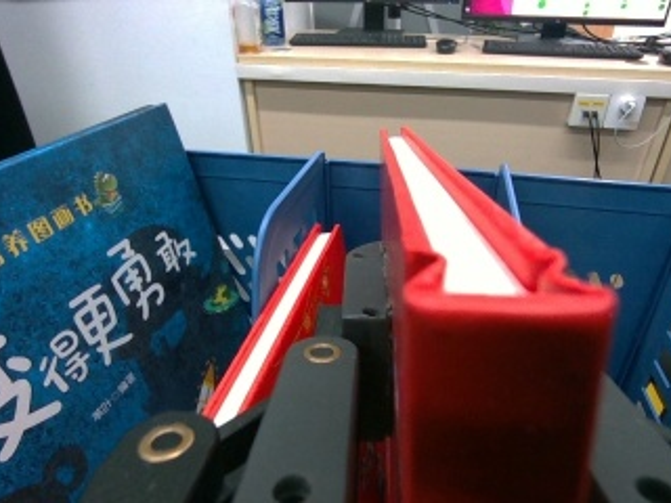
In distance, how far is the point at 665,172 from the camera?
120.1 centimetres

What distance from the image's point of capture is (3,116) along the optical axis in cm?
129.6

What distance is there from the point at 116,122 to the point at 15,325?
3.37 inches

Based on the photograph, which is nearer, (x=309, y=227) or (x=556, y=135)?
(x=309, y=227)

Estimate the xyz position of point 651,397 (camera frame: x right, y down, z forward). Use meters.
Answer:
(0.152, 0.070, 0.207)

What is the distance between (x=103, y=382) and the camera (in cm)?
17.7

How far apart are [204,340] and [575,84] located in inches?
48.33

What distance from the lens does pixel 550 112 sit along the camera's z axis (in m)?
1.188

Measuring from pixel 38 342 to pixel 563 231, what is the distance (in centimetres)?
21.0

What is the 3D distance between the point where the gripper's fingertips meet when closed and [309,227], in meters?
0.095

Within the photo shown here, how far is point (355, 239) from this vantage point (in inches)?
9.13

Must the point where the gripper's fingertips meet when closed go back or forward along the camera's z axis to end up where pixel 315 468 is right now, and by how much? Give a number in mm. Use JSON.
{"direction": "back", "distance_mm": 60}

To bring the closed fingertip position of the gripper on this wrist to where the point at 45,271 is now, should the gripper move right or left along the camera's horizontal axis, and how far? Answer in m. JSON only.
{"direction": "left", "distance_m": 0.113}

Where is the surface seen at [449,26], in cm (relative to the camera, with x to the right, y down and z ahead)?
(42.0, -82.5, 163.2)

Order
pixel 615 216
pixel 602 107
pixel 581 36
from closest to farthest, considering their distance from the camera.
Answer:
pixel 615 216 < pixel 602 107 < pixel 581 36

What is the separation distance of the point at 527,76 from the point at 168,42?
100.7cm

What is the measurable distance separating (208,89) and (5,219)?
135.5 cm

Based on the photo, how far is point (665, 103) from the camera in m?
1.109

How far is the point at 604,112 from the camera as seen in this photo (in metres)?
1.141

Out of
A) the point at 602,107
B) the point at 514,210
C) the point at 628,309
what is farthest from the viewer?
the point at 602,107

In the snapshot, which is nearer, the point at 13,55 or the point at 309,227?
the point at 309,227

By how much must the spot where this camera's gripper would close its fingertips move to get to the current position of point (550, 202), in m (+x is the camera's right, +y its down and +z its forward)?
(0.079, -0.029, 0.085)

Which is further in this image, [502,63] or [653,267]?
[502,63]

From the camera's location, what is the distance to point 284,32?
1.448 m

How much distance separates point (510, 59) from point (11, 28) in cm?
148.2

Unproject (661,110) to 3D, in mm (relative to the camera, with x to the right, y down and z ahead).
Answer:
(852, -370, 1119)

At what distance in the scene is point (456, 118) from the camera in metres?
1.256
